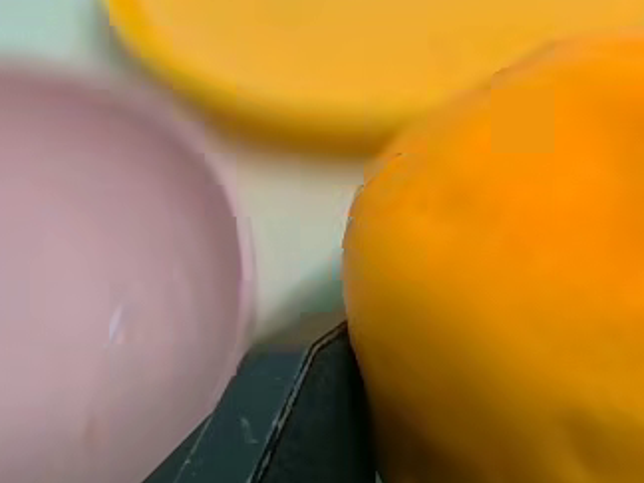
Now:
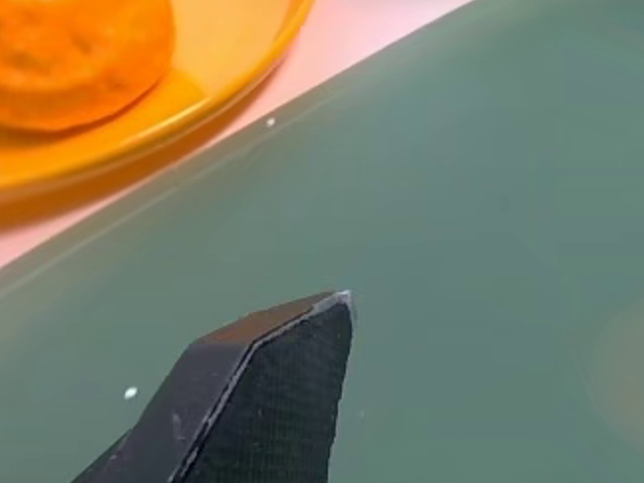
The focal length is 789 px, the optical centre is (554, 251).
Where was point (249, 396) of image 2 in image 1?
on the gripper
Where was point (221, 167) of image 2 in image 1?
out of view
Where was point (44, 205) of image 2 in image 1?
hidden
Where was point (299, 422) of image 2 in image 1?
on the gripper
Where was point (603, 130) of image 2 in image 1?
out of view
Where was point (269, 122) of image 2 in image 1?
out of view
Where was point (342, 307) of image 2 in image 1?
on the gripper
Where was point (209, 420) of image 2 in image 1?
on the gripper
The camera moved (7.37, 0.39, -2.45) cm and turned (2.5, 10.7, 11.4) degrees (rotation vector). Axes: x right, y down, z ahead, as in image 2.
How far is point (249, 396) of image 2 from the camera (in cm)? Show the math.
In image 1: it moves with the camera, so can't triangulate
Depth by eye: about 7.3 cm
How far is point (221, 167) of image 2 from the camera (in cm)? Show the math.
In image 1: out of view, so can't triangulate
Depth by eye: about 23.0 cm
